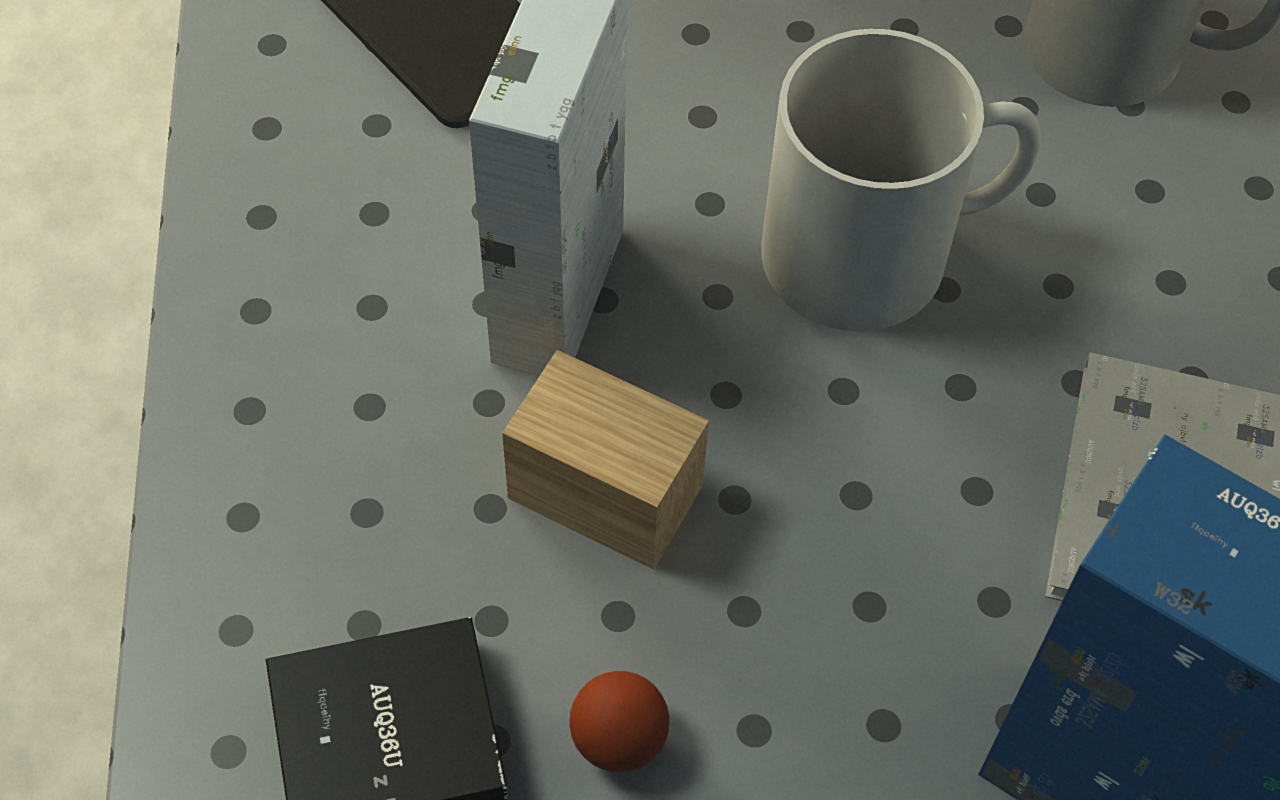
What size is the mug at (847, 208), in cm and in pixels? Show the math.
Real size ≈ 13.5 cm
Endpoints: (783, 299), (954, 57)
Size in the image = √((954 - 783)² + (299 - 57)²) = 296 px
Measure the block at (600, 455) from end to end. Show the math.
Real size ≈ 8.7 cm
Endpoints: (515, 414), (693, 501)
Size in the image = √((693 - 515)² + (501 - 414)²) = 198 px
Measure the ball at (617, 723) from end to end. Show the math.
Real size ≈ 3.9 cm
Endpoints: (587, 760), (651, 683)
Size in the image = √((651 - 587)² + (760 - 683)²) = 100 px
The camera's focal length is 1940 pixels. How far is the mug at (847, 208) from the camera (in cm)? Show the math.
Depth = focal length × real size / size in the image = 1940 × 13.5 / 296 = 88.5 cm
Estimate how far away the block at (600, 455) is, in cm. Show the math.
Depth = focal length × real size / size in the image = 1940 × 8.7 / 198 = 85.2 cm
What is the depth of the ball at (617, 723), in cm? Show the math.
Depth = focal length × real size / size in the image = 1940 × 3.9 / 100 = 75.7 cm
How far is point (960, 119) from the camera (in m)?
0.85
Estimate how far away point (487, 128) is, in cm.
73.0
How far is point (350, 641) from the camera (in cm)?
78.0
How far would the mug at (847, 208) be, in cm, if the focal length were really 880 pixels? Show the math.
Depth = focal length × real size / size in the image = 880 × 13.5 / 296 = 40.1 cm
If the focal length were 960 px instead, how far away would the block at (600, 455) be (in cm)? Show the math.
Depth = focal length × real size / size in the image = 960 × 8.7 / 198 = 42.2 cm
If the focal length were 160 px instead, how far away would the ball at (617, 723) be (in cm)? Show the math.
Depth = focal length × real size / size in the image = 160 × 3.9 / 100 = 6.2 cm
